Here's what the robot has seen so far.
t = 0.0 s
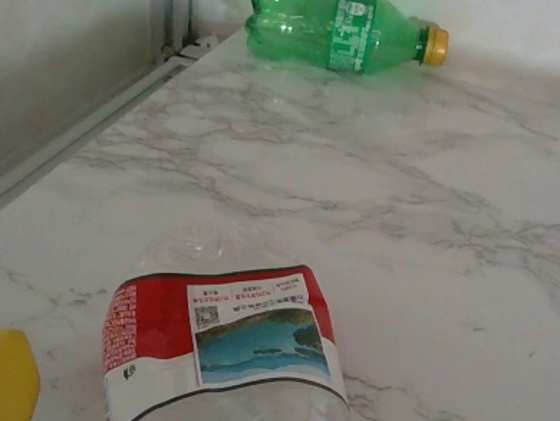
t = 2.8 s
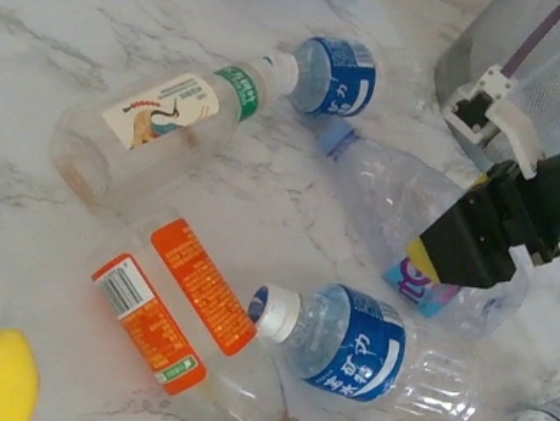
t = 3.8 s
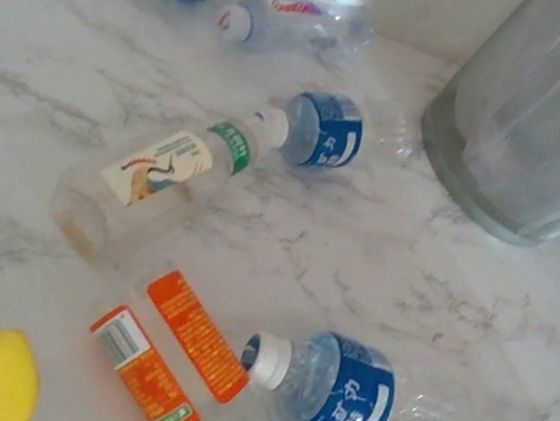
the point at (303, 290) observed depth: 43.7 centimetres
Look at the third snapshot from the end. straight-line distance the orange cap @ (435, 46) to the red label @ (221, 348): 33.2 centimetres
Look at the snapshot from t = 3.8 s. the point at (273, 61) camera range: 56.0 centimetres
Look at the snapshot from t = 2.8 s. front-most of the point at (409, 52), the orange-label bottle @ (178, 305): the orange-label bottle @ (178, 305)
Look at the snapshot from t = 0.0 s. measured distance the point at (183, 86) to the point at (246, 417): 27.4 centimetres
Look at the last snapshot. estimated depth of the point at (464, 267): 54.8 centimetres
